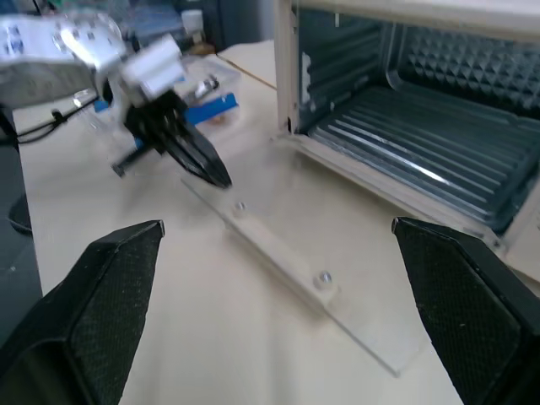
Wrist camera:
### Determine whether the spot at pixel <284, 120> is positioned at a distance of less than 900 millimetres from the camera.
Yes.

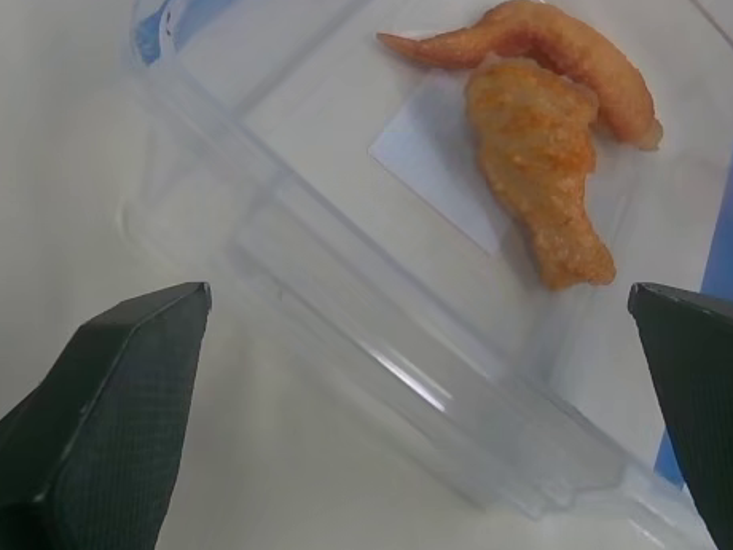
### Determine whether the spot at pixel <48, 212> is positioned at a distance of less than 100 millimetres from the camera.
No.

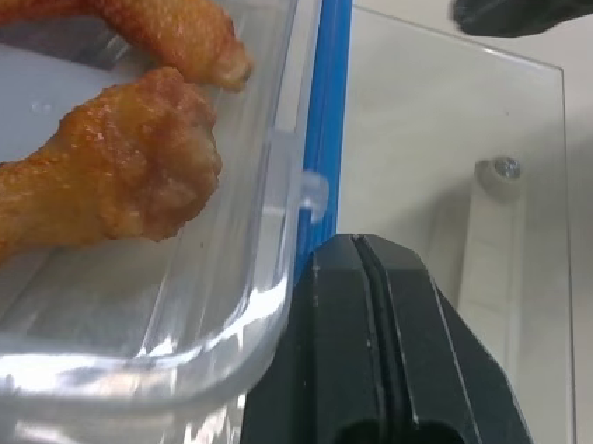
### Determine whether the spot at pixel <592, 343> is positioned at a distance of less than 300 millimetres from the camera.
Yes.

